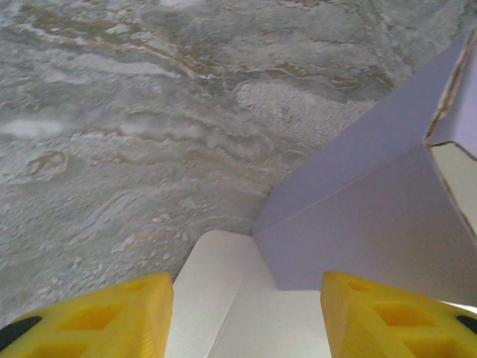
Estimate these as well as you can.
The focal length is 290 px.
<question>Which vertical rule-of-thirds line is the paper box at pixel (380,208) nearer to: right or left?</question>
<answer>right</answer>
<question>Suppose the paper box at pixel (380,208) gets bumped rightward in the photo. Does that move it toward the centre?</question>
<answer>no</answer>
